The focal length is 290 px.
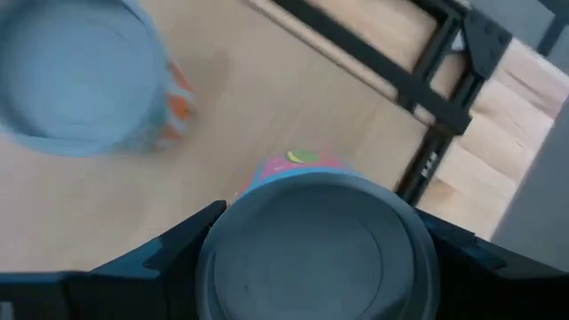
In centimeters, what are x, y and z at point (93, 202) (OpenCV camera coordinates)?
(-19.5, 4.3, 29.8)

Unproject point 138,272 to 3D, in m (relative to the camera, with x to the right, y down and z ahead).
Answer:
(-0.028, 0.022, 0.056)

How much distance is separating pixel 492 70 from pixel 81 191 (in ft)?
1.544

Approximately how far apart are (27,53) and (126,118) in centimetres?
4.2

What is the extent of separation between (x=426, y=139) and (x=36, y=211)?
426mm

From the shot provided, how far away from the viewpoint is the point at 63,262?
293mm

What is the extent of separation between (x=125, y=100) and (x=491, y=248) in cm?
12.3

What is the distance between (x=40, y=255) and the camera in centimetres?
29.1

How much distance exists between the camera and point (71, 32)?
105 mm

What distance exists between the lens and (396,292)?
9.1 cm

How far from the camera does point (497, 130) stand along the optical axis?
342 mm

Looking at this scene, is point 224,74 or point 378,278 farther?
point 224,74

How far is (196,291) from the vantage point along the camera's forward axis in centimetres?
7.6

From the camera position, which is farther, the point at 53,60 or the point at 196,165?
the point at 196,165

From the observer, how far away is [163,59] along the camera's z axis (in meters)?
0.108

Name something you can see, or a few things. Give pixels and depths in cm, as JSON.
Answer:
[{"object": "grey-topped can", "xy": [316, 240], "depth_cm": 9.2}]

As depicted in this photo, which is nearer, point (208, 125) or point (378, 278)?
point (378, 278)

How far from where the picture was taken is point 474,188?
336 millimetres
